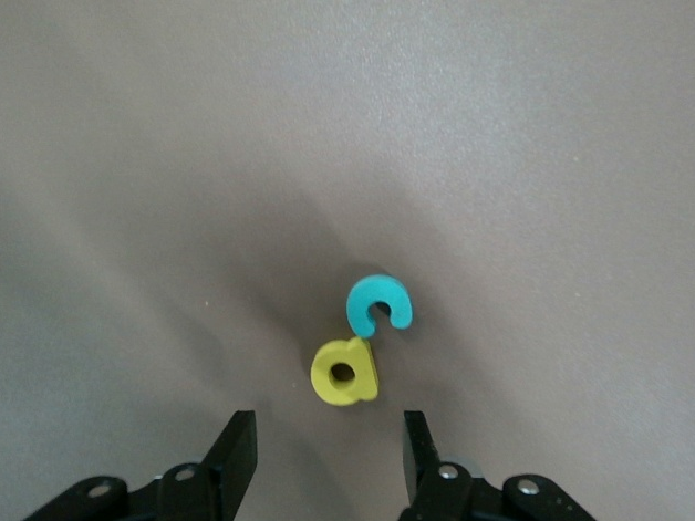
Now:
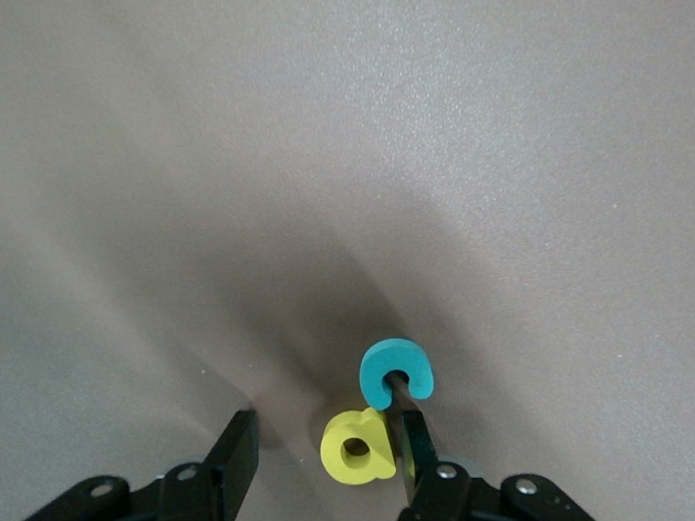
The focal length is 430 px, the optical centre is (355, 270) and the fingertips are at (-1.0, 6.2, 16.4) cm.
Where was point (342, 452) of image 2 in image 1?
[330, 376]
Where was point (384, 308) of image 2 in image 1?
[366, 255]
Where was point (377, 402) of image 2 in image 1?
[362, 331]
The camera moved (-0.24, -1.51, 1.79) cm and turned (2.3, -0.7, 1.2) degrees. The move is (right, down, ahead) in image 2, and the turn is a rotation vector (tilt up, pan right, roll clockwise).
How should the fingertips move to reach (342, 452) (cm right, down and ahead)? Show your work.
In image 1: (330, 376)
Lens distortion: small
With the camera's turn undone = (330, 376) rotated by (-2.3, 0.7, -1.2) degrees = (337, 395)
Shift in y = 395 - 452 = -57 px
Pixels from centre = 395 - 270 = 125 px
Depth = (focal length · move down - pixels from centre · move ahead) / shift = (430 · (-1.51) - 125 · 1.79) / (-57) = (-649.3 - 223.75) / (-57) = -873.05 / (-57) = 15.3 cm
Right of the camera = (x - centre x) · depth / focal length = (342 - 355) · 15.3 / 430 = -0.5 cm
Down from the camera = (y - centre y) · depth / focal length = (452 - 270) · 15.3 / 430 = 6.5 cm
Offset = (right, down, depth) - fingertips = (-0.5, 6.5, 15.3) - (-1.0, 6.2, 16.4) = (0.5, 0.3, -1.1) cm
Between the fingers? yes
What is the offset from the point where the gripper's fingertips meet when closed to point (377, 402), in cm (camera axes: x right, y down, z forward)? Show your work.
In image 1: (362, 331)
Lens distortion: small
With the camera's turn undone = (362, 331) rotated by (-2.3, 0.7, -1.2) degrees = (369, 349)
Shift in y = 349 - 402 = -53 px
Pixels from centre = 349 - 270 = 79 px
Depth = (focal length · move down - pixels from centre · move ahead) / shift = (430 · (-1.51) - 79 · 1.79) / (-53) = (-649.3 - 141.41) / (-53) = -790.71 / (-53) = 14.9 cm
Right of the camera = (x - centre x) · depth / focal length = (377 - 355) · 14.9 / 430 = 0.8 cm
Down from the camera = (y - centre y) · depth / focal length = (402 - 270) · 14.9 / 430 = 4.6 cm
Offset = (right, down, depth) - fingertips = (0.8, 4.6, 14.9) - (-1.0, 6.2, 16.4) = (1.8, -1.6, -1.5) cm
Between the fingers? maybe
